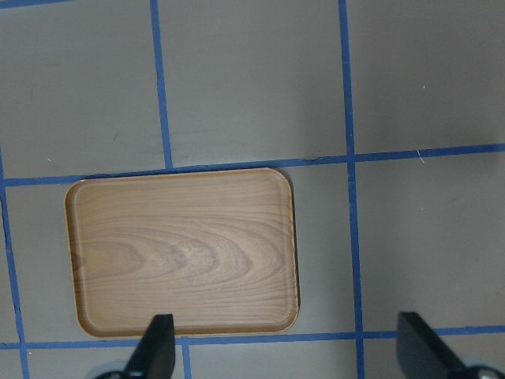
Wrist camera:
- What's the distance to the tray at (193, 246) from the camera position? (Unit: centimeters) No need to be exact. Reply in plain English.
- The camera sees the tray at (193, 246) at a depth of 51 centimeters.
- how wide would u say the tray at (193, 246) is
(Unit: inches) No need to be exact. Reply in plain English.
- Side to side, the width of the tray at (193, 246) is about 12 inches.
